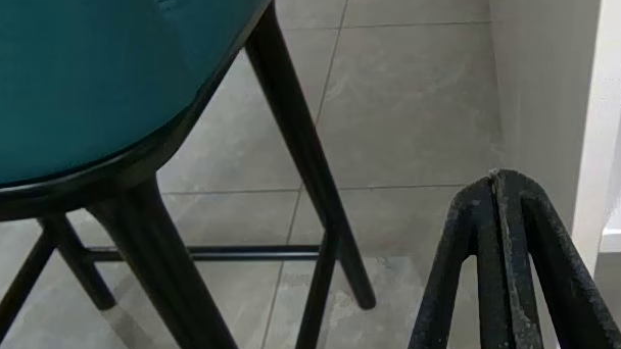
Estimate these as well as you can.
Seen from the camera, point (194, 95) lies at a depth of 40.0 cm.
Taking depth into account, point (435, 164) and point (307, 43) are 54.1 cm apart.
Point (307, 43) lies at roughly 154.8 cm from the camera.
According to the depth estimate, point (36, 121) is 33.4 cm from the camera.
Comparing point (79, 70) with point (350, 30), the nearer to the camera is point (79, 70).
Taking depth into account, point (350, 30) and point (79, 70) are 128.6 cm apart.
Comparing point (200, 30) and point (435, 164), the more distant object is point (435, 164).
